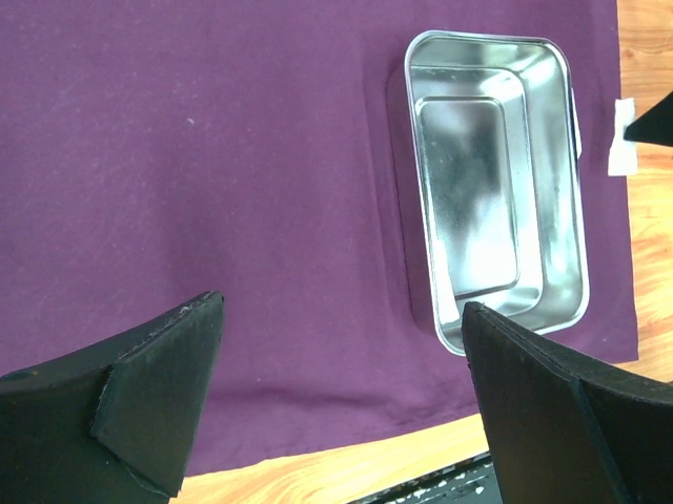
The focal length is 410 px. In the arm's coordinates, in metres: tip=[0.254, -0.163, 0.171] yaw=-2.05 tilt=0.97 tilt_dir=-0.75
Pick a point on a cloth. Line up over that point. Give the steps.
Cloth: at (197, 146)
Spot straight below the gripper: (266, 289)
Offset right in the picture: about -0.050 m
Offset up in the picture: about 0.097 m
Picture right, in the arm's axes = (cos(yaw), sin(yaw)) = (cos(-2.05), sin(-2.05)) = (-0.461, -0.887)
Picture up, in the arm's axes = (-sin(yaw), cos(yaw)) = (0.887, -0.461)
Move = offset right * picture right + offset up * picture up = -0.050 * (-0.461, -0.887) + 0.097 * (0.887, -0.461) = (0.109, 0.000) m
New position = tip + move = (0.254, -0.163) + (0.109, 0.000) = (0.363, -0.163) m
Distance to move = sqrt(0.109^2 + 0.000^2) = 0.109 m
Lined up before the move (within 0.02 m)? 0.109 >= 0.02, so no
